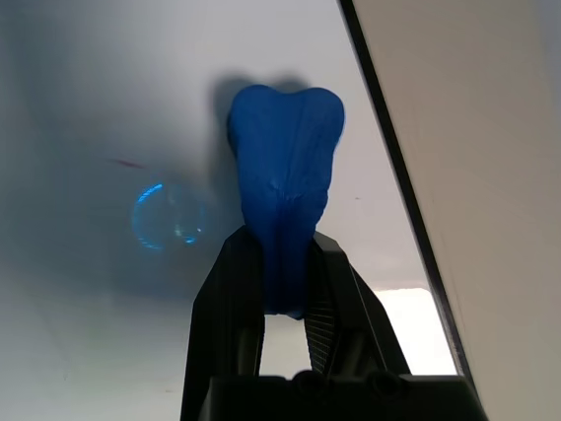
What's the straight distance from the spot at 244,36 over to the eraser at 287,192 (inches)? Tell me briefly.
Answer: roughly 2.7 inches
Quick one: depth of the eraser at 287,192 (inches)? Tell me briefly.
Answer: About 4.8 inches from the camera.
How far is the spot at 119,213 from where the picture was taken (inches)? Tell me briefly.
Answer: Approximately 5.9 inches.
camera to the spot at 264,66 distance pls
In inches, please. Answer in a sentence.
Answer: I'd estimate 6.0 inches.
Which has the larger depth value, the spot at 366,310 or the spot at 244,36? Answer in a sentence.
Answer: The spot at 244,36 is farther.
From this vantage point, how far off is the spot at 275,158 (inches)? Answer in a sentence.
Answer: The camera is 4.8 inches from the spot at 275,158.
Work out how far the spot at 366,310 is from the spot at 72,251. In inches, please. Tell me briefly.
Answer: Best guess: 4.6 inches.
